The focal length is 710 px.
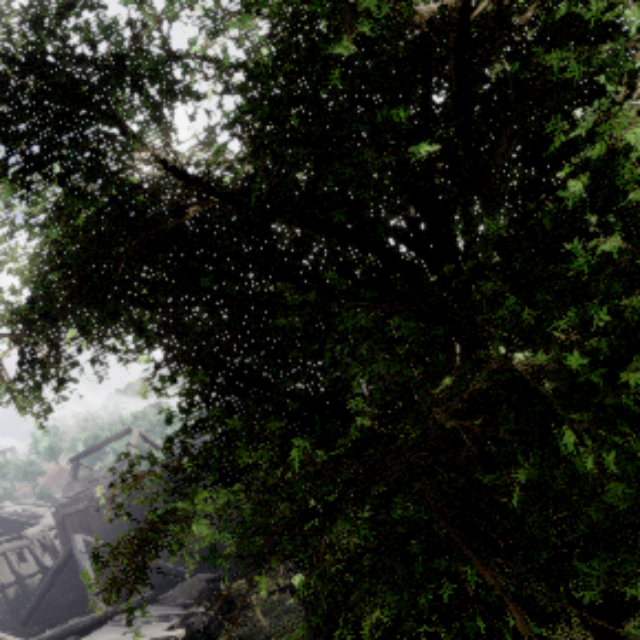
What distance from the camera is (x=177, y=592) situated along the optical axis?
89.5ft

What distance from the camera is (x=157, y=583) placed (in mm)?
29181

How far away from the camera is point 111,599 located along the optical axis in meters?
6.08

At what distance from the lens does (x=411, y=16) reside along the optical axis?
4979 mm

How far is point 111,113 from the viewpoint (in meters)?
5.57

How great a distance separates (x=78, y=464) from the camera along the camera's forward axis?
160 ft

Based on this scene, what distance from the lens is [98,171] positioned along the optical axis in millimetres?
5497
